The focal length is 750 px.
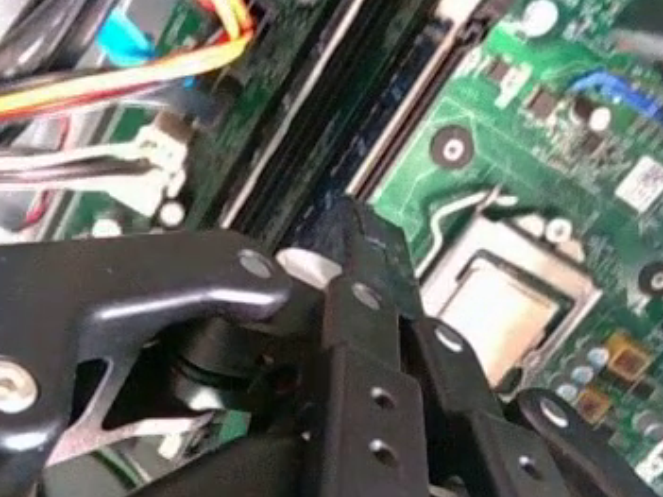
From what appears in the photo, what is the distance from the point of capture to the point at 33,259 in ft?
0.305

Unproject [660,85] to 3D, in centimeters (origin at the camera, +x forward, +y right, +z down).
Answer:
(16.7, 7.2, -3.5)

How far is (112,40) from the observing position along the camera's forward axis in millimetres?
152

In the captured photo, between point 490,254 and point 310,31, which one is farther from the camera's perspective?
point 490,254

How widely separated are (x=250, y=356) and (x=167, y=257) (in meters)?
0.020

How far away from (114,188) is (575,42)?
0.397 ft

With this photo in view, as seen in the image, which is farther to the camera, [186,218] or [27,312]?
[186,218]

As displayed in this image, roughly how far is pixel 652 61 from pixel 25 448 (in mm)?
147

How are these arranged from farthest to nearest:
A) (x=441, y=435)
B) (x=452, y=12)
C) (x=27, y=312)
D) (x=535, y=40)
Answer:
(x=535, y=40), (x=452, y=12), (x=441, y=435), (x=27, y=312)

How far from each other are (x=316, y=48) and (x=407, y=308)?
0.074 meters

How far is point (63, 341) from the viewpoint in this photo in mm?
83

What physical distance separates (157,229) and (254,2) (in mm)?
65

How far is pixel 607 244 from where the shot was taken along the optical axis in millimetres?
218

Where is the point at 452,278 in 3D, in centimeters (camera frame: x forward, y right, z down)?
(21.4, 3.4, 0.9)

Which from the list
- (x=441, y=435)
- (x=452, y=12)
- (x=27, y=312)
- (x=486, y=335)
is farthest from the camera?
(x=486, y=335)

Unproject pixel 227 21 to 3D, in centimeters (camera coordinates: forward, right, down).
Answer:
(15.9, -2.2, -4.7)

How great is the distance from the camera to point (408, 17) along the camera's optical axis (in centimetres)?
18.4

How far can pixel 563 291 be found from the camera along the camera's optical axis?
0.217m

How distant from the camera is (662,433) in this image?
0.237 m

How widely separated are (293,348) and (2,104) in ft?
0.252

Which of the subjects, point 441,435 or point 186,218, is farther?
point 186,218

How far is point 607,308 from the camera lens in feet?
0.737

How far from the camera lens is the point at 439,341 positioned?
0.131 metres
